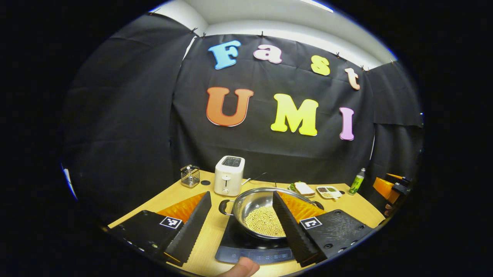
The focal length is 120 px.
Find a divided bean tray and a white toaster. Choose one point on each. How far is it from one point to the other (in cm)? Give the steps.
Divided bean tray: at (328, 191), depth ≈ 55.6 cm
White toaster: at (229, 175), depth ≈ 48.1 cm
Difference across the image ≈ 58.8 cm
Depth difference = 55.6 - 48.1 = 7.5 cm
Total distance = √(difference across the image² + depth difference²) = √(58.8² + 7.5²) = 59.3 cm
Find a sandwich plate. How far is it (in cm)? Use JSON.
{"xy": [303, 188], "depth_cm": 57.6}
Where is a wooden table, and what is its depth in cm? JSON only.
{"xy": [169, 196], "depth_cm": 38.3}
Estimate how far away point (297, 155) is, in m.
0.792
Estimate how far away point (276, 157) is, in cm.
79.6
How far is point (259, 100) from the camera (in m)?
0.788
